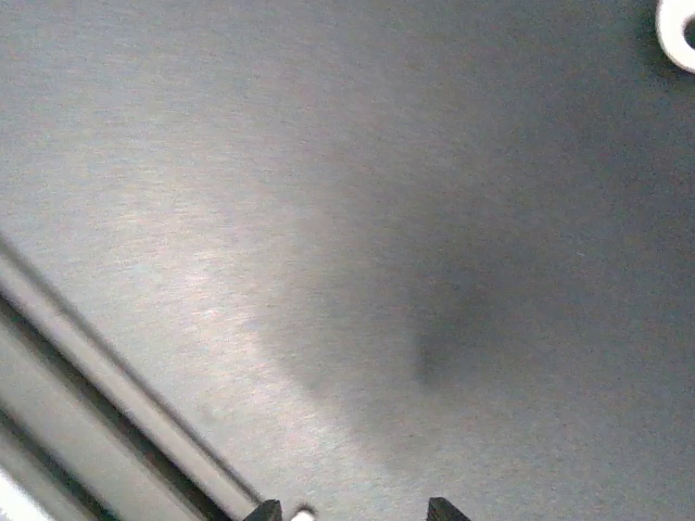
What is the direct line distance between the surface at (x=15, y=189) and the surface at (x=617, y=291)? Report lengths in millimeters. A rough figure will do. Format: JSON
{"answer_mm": 184}
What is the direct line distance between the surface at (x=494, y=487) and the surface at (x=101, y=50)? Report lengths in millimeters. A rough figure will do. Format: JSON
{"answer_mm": 179}
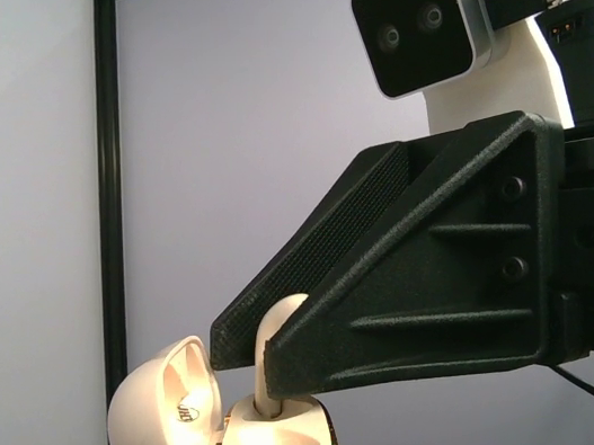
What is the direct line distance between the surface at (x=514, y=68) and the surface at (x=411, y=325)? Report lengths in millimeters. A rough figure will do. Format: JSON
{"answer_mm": 88}
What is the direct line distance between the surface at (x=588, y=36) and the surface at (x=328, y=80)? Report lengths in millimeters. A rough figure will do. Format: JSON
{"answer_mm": 556}
